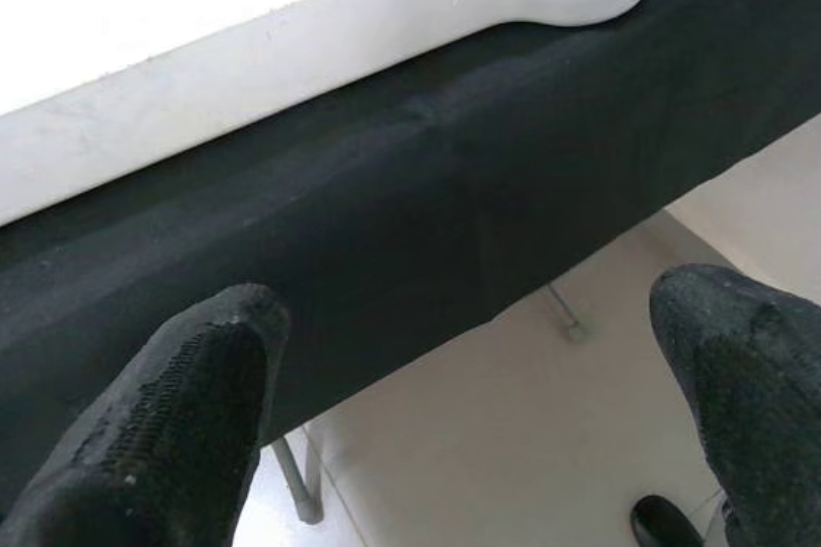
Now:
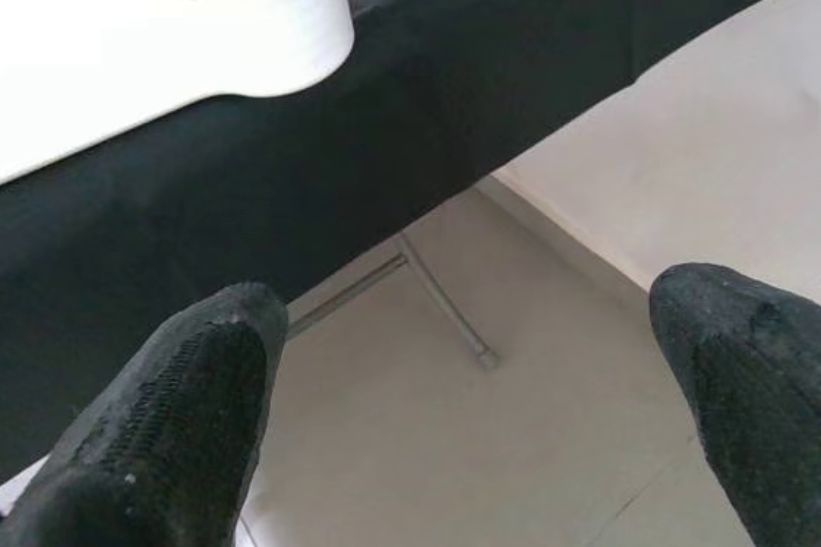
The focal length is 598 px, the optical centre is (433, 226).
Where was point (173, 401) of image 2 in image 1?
on the gripper
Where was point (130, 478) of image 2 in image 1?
on the gripper
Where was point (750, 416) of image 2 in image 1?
on the gripper
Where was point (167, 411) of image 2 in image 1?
on the gripper
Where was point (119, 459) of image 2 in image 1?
on the gripper
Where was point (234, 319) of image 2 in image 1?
on the gripper
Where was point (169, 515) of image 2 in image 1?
on the gripper
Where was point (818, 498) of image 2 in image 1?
on the gripper
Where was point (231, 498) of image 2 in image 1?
on the gripper
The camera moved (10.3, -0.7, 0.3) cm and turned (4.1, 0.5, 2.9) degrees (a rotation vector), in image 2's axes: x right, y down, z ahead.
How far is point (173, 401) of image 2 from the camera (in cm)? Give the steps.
In image 1: it moves with the camera, so can't triangulate
Depth ≈ 6.8 cm
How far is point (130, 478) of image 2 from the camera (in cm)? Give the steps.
In image 1: it moves with the camera, so can't triangulate
Depth ≈ 6.0 cm
